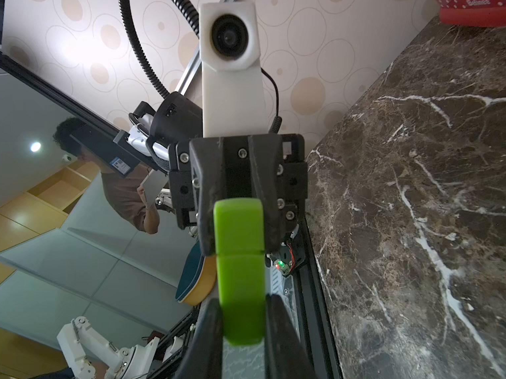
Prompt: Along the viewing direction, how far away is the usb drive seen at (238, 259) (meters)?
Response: 0.085m

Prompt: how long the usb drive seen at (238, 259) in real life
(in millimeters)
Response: 56mm

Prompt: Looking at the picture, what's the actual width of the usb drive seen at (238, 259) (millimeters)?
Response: 18mm

